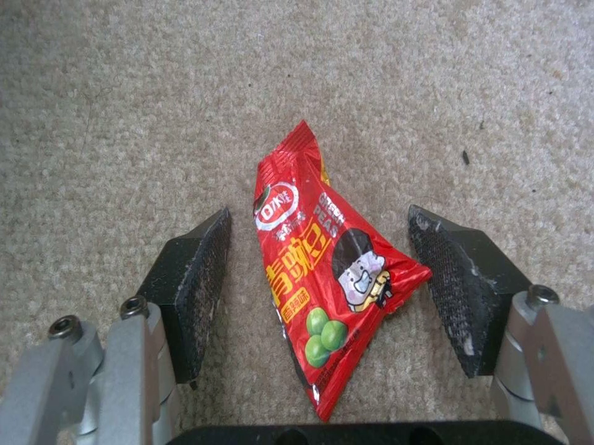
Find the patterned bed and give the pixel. Not in the image.
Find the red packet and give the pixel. (x=322, y=259)
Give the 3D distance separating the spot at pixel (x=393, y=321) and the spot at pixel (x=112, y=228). 13.7 centimeters.
